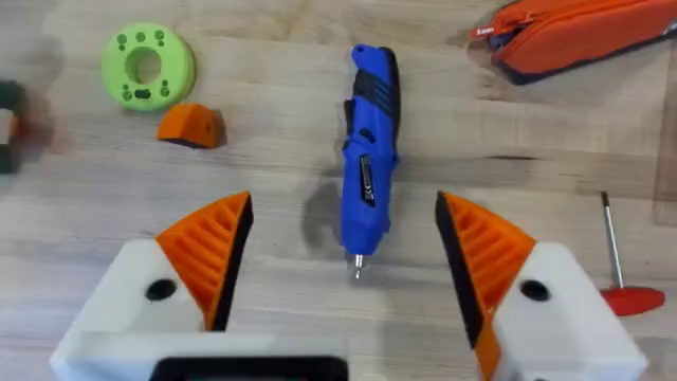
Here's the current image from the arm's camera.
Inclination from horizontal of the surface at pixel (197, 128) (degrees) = 88 degrees
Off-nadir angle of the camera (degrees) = 2 degrees
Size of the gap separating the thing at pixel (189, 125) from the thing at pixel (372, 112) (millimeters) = 126 millimetres
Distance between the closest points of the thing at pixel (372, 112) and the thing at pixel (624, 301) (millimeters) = 217 millimetres
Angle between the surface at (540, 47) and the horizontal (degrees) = 68 degrees
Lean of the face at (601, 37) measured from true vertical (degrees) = 17 degrees
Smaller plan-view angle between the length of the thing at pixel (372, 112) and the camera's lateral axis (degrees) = 89 degrees
